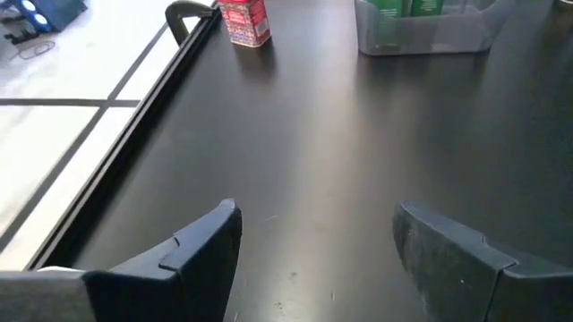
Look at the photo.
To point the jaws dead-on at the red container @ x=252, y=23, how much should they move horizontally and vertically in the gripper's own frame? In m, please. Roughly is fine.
left by 0.07, up by 0.11
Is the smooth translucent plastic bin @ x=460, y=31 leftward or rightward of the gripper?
right
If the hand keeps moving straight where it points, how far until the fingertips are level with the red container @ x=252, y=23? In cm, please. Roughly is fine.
41
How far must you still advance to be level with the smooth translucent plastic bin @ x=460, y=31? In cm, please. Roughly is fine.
32
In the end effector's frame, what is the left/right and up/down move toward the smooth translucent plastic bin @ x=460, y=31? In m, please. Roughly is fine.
right by 0.21, up by 0.09
